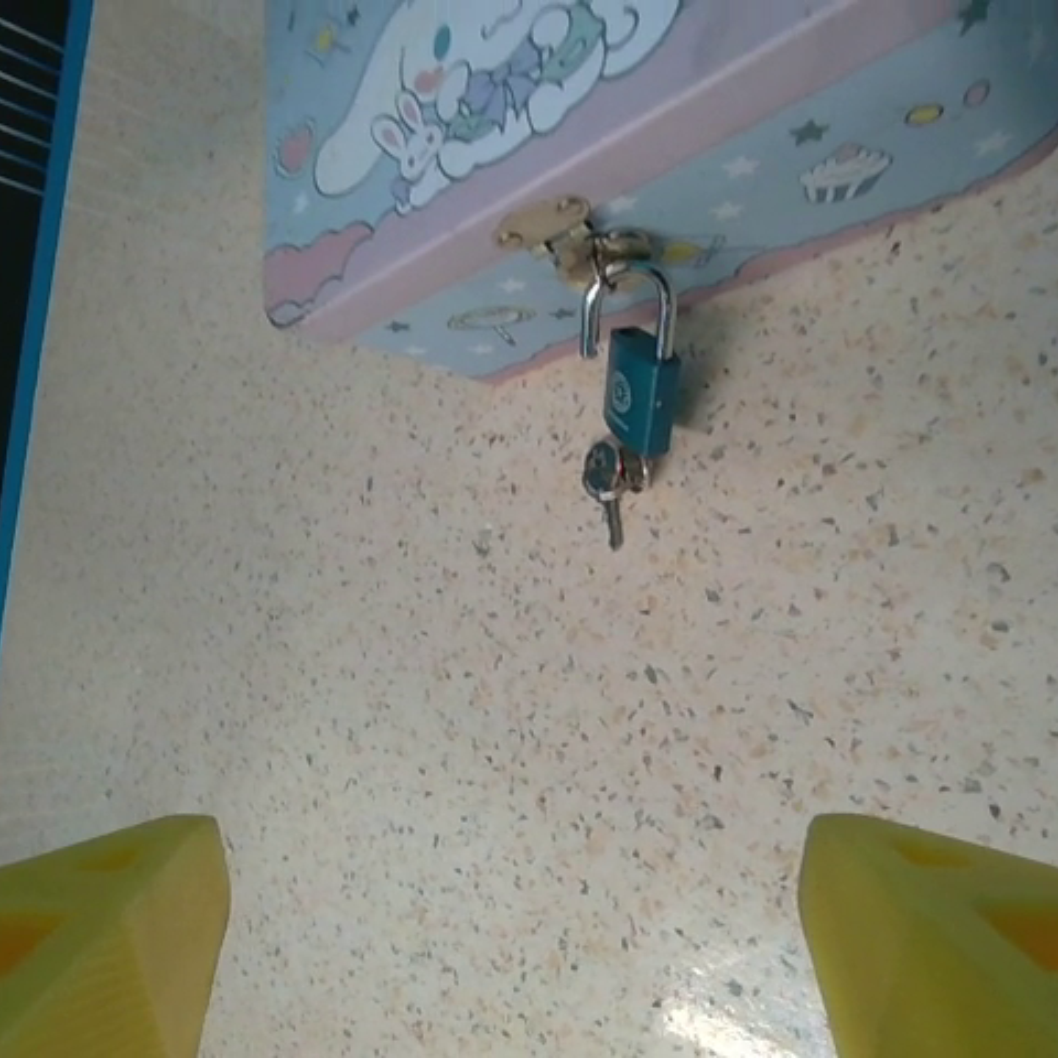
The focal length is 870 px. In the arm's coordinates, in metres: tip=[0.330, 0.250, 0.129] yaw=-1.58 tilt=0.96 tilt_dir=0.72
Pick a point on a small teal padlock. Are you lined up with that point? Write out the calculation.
Small teal padlock: pixel (640, 393)
Spot straight below the gripper: (905, 784)
Gap right in the picture ≈ -0.043 m
Gap up in the picture ≈ 0.090 m
Picture right, in the arm's axes = (cos(yaw), sin(yaw)) = (cos(-1.58), sin(-1.58)) = (-0.009, -1.000)
Picture up, in the arm's axes = (-sin(yaw), cos(yaw)) = (1.000, -0.009)
Move = gap right × picture right + gap up × picture up = -0.043 × (-0.009, -1.000) + 0.090 × (1.000, -0.009) = (0.090, 0.042) m
Goal = tip + move = (0.330, 0.250) + (0.090, 0.042) = (0.420, 0.292) m
Distance to move = √(0.090² + 0.042²) = 0.099 m
Lined up (within 0.02 m)? 0.099 ≥ 0.02, so no
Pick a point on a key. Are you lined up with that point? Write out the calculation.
Key: pixel (605, 477)
Spot straight below the gripper: (905, 784)
Gap right in the picture ≈ -0.068 m
Gap up in the picture ≈ 0.077 m
Picture right, in the arm's axes = (cos(yaw), sin(yaw)) = (cos(-1.58), sin(-1.58)) = (-0.009, -1.000)
Picture up, in the arm's axes = (-sin(yaw), cos(yaw)) = (1.000, -0.009)
Move = gap right × picture right + gap up × picture up = -0.068 × (-0.009, -1.000) + 0.077 × (1.000, -0.009) = (0.078, 0.067) m
Goal = tip + move = (0.330, 0.250) + (0.078, 0.067) = (0.408, 0.317) m
Distance to move = √(0.078² + 0.067²) = 0.103 m
Lined up (within 0.02 m)? 0.103 ≥ 0.02, so no
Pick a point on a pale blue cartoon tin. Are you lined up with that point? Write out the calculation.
Pale blue cartoon tin: pixel (717, 133)
Spot straight below the gripper: (905, 784)
Gap right in the picture ≈ 0.003 m
Gap up in the picture ≈ 0.114 m
Picture right, in the arm's axes = (cos(yaw), sin(yaw)) = (cos(-1.58), sin(-1.58)) = (-0.009, -1.000)
Picture up, in the arm's axes = (-sin(yaw), cos(yaw)) = (1.000, -0.009)
Move = gap right × picture right + gap up × picture up = 0.003 × (-0.009, -1.000) + 0.114 × (1.000, -0.009) = (0.114, -0.004) m
Goal = tip + move = (0.330, 0.250) + (0.114, -0.004) = (0.444, 0.246) m
Distance to move = √(0.114² + (-0.004)²) = 0.114 m
Lined up (within 0.02 m)? 0.114 ≥ 0.02, so no
